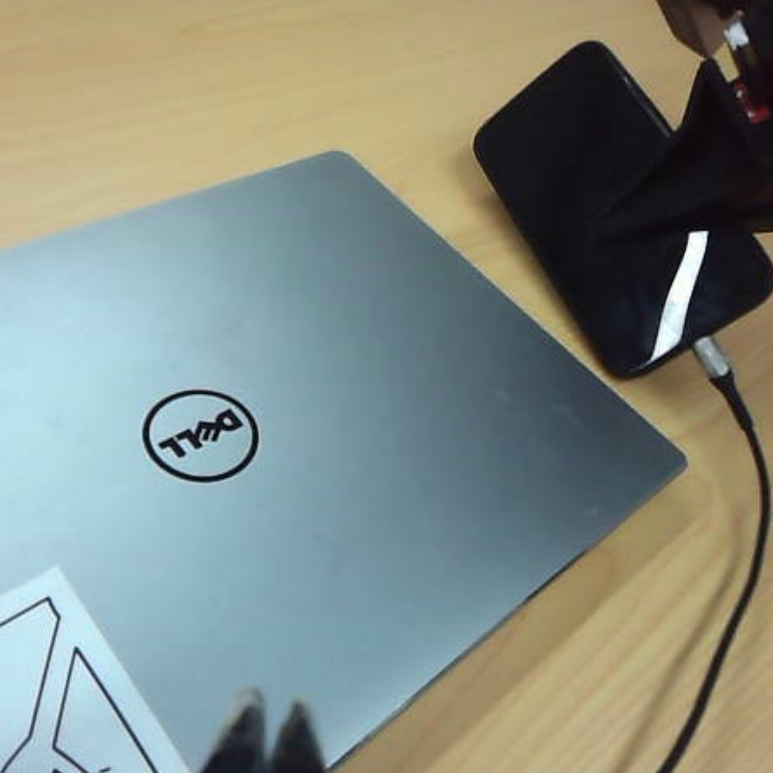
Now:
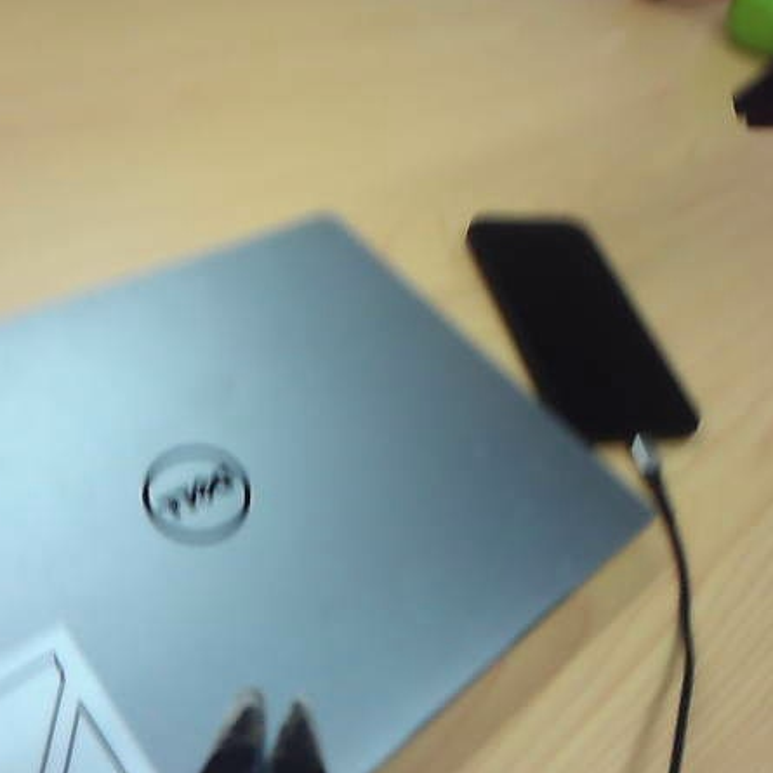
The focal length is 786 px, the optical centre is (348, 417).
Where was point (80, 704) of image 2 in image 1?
[76, 649]
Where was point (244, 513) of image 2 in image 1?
[250, 460]
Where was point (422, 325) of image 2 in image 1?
[438, 265]
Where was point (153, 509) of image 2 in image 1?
[155, 454]
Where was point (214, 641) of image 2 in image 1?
[217, 587]
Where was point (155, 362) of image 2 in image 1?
[156, 302]
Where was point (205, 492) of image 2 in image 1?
[210, 438]
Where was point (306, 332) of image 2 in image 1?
[315, 272]
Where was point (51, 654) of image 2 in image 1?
[45, 598]
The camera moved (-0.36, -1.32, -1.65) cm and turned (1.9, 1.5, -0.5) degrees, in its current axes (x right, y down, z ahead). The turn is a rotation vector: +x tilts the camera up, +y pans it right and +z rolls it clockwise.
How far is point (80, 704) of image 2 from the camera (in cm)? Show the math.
Match in image 1: (76, 649)
Lens distortion: small
Without the rotation = (76, 649) rotated by (-1.9, -1.5, 0.5) degrees = (48, 677)
Disparity in x = 48 - 80 = -32 px
Pixels from centre = 48 - 348 = -300 px
Depth = (focal length * move right - pixels from centre * move ahead) / disparity = (786 * (-0.36) - (-300) * (-1.65)) / (-32) = (-282.96 - 495) / (-32) = -777.96 / (-32) = 24.3 cm
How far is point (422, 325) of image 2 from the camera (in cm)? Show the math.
Match in image 1: (438, 265)
Lens distortion: small
Without the rotation = (438, 265) rotated by (-1.9, -1.5, 0.5) degrees = (418, 293)
Disparity in y = 293 - 325 = -32 px
Pixels from centre = 293 - 417 = -124 px
Depth = (focal length * move down - pixels from centre * move ahead) / disparity = (786 * (-1.32) - (-124) * (-1.65)) / (-32) = (-1037.52 - 204.6) / (-32) = -1242.12 / (-32) = 38.8 cm
